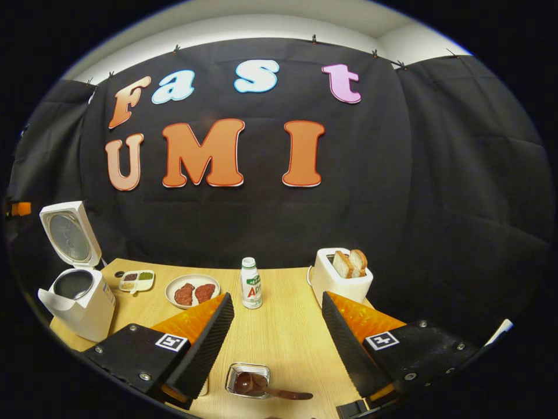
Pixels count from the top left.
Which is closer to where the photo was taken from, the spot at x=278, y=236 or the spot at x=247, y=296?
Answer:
The spot at x=247, y=296
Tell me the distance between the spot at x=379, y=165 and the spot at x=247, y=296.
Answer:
812 millimetres
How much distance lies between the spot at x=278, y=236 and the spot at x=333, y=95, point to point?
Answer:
769 millimetres
